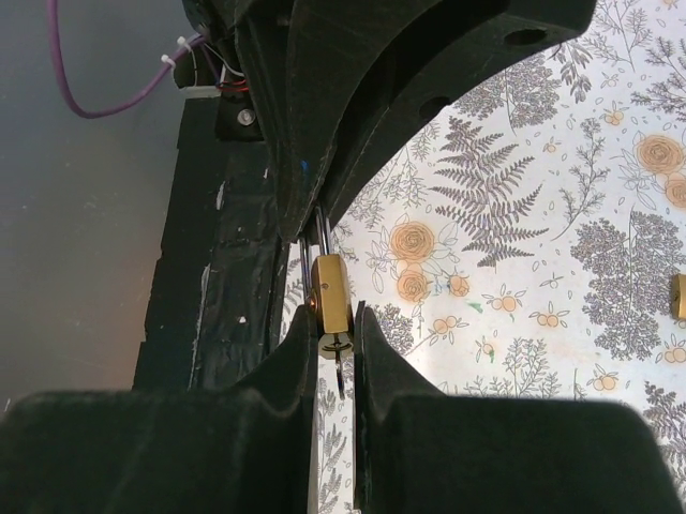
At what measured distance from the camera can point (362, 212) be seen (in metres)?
0.40

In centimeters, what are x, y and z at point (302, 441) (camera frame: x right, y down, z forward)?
(-0.7, 3.3, 7.6)

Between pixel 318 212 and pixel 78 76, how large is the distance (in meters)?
0.52

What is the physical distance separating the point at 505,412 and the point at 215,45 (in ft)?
1.58

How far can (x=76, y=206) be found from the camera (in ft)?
1.47

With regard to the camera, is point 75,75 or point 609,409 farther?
point 75,75

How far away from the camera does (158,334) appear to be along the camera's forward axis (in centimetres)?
39.0

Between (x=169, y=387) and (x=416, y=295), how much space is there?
0.23 metres

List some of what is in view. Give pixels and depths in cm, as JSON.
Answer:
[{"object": "key", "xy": [337, 351], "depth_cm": 13.3}, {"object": "small brass padlock", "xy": [328, 293], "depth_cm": 13.0}, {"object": "steel shackle", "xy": [321, 238], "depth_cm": 14.7}]

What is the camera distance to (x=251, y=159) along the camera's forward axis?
1.432ft

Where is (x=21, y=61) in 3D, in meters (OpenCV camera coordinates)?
(-0.405, -0.253, 0.526)

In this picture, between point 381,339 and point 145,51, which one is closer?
point 381,339

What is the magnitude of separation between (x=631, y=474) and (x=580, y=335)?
0.36 m

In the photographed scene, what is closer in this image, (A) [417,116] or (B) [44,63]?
(A) [417,116]

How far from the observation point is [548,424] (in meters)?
0.03

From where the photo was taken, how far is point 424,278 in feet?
1.22

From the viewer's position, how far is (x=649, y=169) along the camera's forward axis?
374 mm

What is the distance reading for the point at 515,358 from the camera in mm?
342
